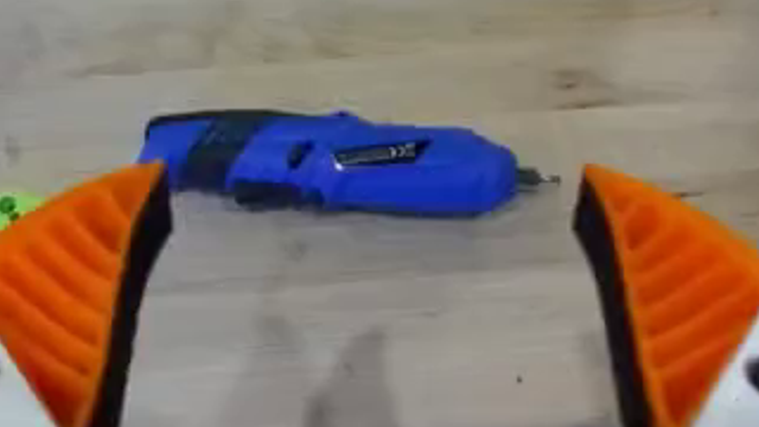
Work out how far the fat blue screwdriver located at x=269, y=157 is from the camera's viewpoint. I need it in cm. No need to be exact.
46 centimeters
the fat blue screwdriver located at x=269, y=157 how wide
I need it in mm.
51 millimeters
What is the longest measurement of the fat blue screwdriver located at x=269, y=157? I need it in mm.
219 millimeters
